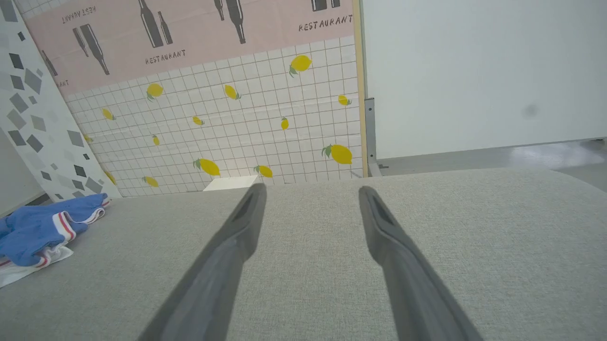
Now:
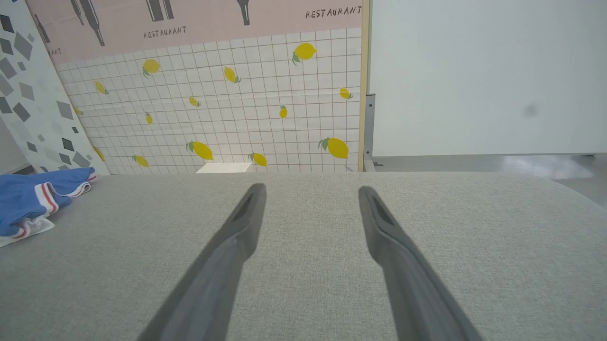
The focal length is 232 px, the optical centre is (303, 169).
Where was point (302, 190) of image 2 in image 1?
[307, 200]
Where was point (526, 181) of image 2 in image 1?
[530, 175]
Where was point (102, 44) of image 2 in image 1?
[107, 73]
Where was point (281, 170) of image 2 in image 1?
[287, 180]
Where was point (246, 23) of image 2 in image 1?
[242, 42]
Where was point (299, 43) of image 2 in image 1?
[295, 56]
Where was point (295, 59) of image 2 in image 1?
[292, 72]
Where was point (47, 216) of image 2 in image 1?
[66, 243]
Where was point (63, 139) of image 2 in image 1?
[75, 166]
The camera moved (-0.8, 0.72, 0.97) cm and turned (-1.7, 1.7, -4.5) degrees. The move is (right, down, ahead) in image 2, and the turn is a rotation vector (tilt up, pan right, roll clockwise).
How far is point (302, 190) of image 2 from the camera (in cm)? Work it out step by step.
In image 1: (307, 200)
Lens distortion: small
Without the rotation = (307, 200) rotated by (1.7, -1.7, 4.5) degrees = (298, 193)
Parallax in x = 298 - 302 = -4 px, too small to triangulate
Depth by eye ≈ 38.2 cm
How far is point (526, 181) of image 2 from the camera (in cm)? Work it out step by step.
In image 1: (530, 175)
Lens distortion: too large to triangulate
Depth by eye ≈ 37.4 cm
